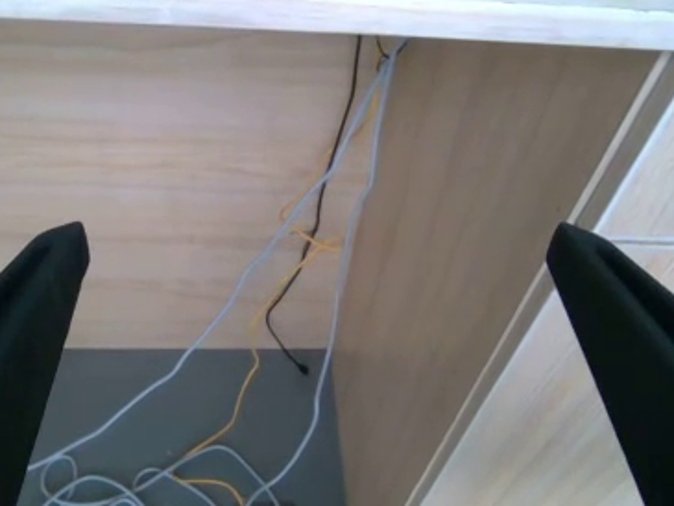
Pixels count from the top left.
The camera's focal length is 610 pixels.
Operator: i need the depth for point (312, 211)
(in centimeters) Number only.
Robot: 101.2
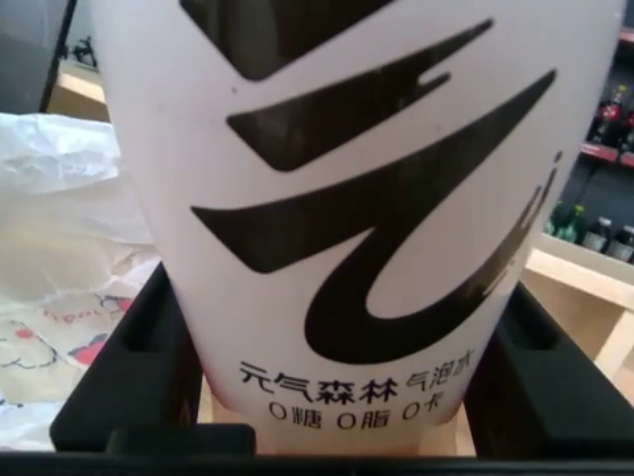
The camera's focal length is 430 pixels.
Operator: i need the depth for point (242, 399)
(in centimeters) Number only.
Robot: 7.9
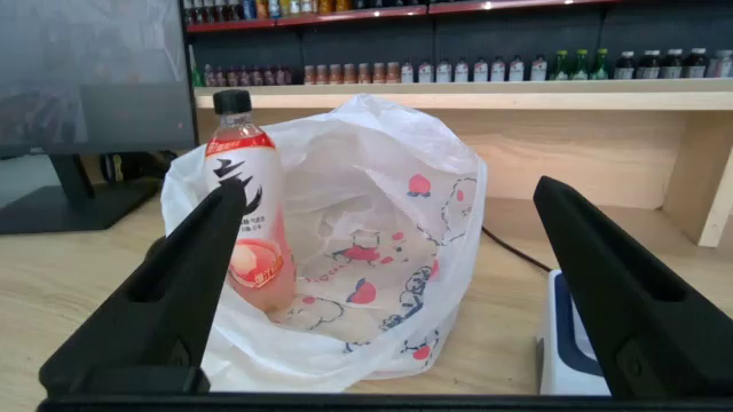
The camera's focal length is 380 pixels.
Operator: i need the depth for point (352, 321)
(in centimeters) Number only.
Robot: 35.4
